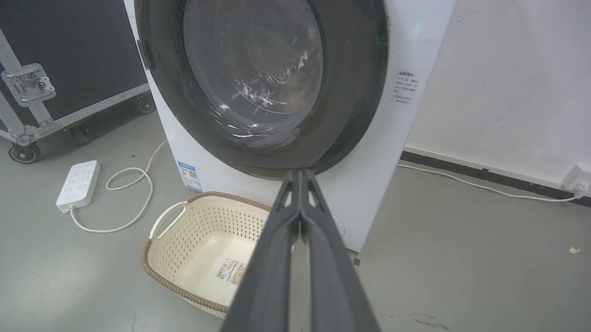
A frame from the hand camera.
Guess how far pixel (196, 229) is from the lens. 24in.
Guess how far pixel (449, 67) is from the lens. 29in.
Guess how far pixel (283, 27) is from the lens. 15in.
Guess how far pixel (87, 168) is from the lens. 34in.
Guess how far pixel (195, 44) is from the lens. 18in.
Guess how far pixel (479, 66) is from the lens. 28in.
